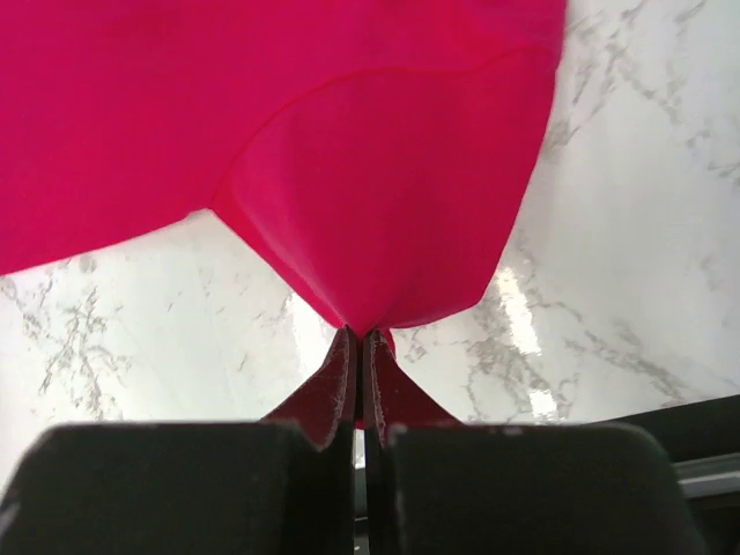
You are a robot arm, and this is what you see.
### Report the depth value at the spot at pixel (155, 167).
A) 288 millimetres B) 490 millimetres C) 170 millimetres D) 832 millimetres
A) 288 millimetres

### For this image, determine the depth of the spot at pixel (690, 368).
A) 485 millimetres B) 1972 millimetres C) 241 millimetres D) 978 millimetres
C) 241 millimetres

### distance from camera to the spot at pixel (704, 509)?
A) 358 millimetres B) 550 millimetres C) 233 millimetres
C) 233 millimetres

### What's the distance from my viewpoint to the spot at pixel (93, 256)?
A) 301 millimetres B) 59 millimetres C) 175 millimetres D) 102 millimetres
A) 301 millimetres

### Compute the depth of the spot at pixel (339, 78) in camera coordinates.
A) 788 millimetres B) 454 millimetres C) 262 millimetres D) 1368 millimetres
C) 262 millimetres

### How far is the spot at pixel (604, 411) from me, looking through this camera?
A) 124 millimetres B) 248 millimetres C) 989 millimetres D) 496 millimetres
B) 248 millimetres

